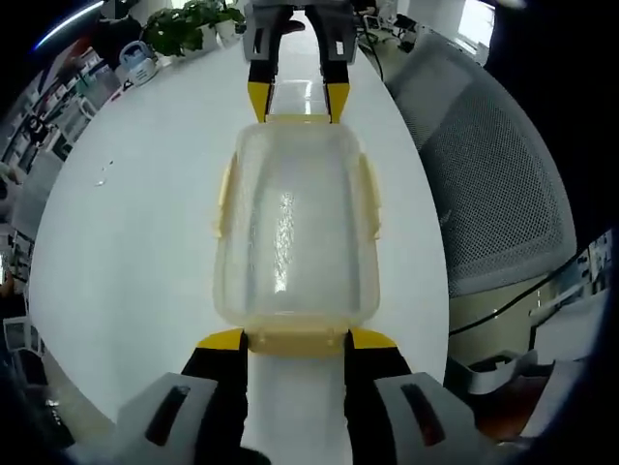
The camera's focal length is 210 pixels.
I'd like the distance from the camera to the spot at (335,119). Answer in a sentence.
From the viewpoint of this photo, the spot at (335,119) is 170 millimeters away.
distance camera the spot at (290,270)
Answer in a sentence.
The spot at (290,270) has a depth from the camera of 170 millimeters.
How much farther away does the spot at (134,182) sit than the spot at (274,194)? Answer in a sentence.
The distance from the camera to the spot at (134,182) exceeds that to the spot at (274,194) by 77 millimeters.
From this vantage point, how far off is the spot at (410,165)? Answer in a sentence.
Seen from the camera, the spot at (410,165) lies at a depth of 246 millimeters.
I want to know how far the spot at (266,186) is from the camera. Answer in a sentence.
The camera is separated from the spot at (266,186) by 178 millimeters.
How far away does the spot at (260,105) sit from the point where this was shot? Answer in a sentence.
The depth of the spot at (260,105) is 164 millimeters.
